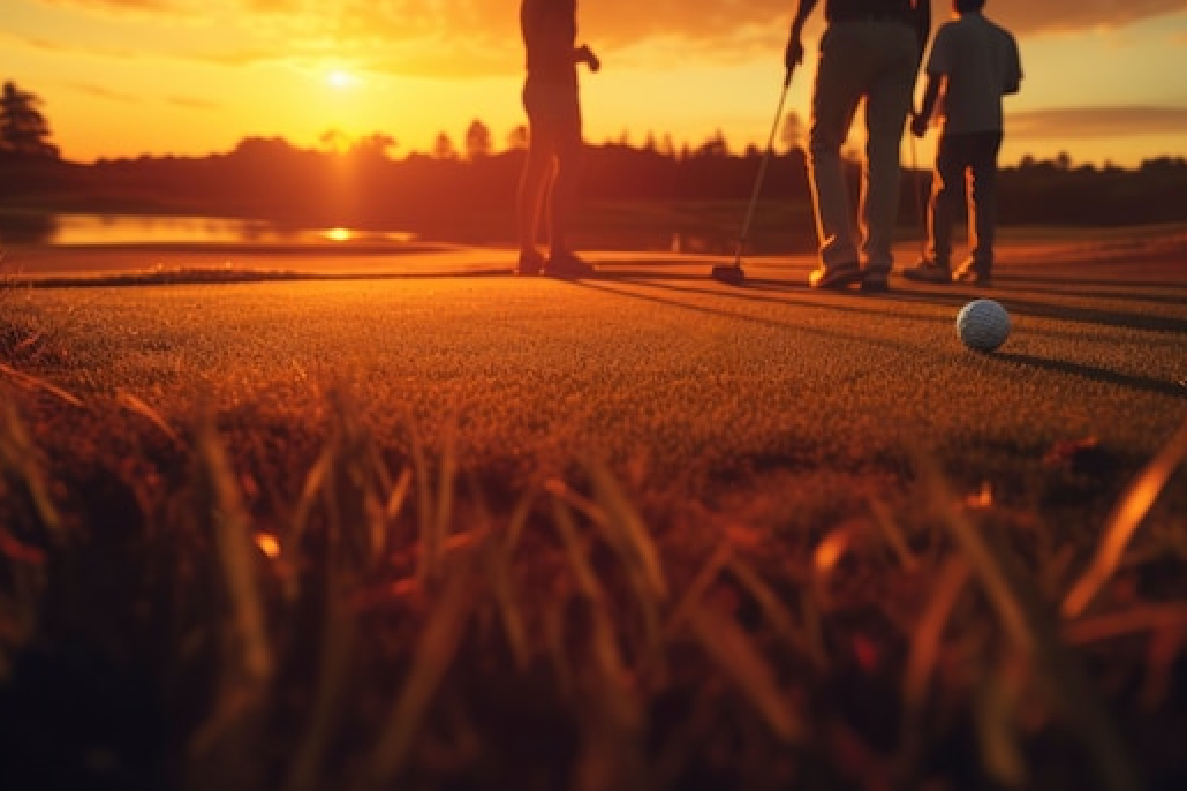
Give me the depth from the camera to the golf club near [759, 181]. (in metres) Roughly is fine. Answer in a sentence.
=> The golf club near [759, 181] lies at roughly 4.8 m from the camera.
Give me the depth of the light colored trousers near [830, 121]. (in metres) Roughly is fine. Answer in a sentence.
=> The light colored trousers near [830, 121] lie at roughly 4.2 m from the camera.
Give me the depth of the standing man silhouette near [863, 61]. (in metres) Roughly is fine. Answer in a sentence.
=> The standing man silhouette near [863, 61] lies at roughly 4.1 m from the camera.
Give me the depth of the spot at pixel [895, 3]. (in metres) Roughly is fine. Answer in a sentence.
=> The spot at pixel [895, 3] lies at roughly 4.1 m from the camera.
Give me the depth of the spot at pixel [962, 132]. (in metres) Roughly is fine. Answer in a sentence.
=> The spot at pixel [962, 132] lies at roughly 5.0 m from the camera.
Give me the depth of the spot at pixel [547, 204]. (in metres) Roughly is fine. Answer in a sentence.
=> The spot at pixel [547, 204] lies at roughly 5.3 m from the camera.
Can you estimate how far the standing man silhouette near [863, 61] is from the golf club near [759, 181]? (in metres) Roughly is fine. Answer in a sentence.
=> Between the golf club near [759, 181] and the standing man silhouette near [863, 61], the distance is 0.9 m.
